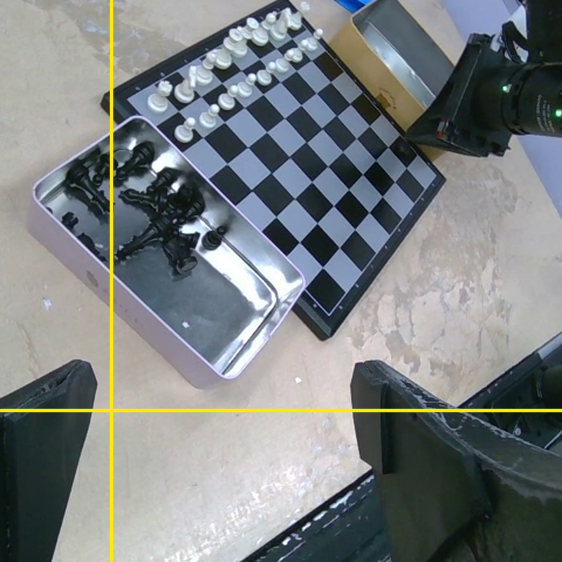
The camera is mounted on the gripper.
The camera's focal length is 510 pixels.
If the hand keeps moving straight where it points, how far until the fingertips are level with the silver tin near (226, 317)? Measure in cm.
18.1 centimeters
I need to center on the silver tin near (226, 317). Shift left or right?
left
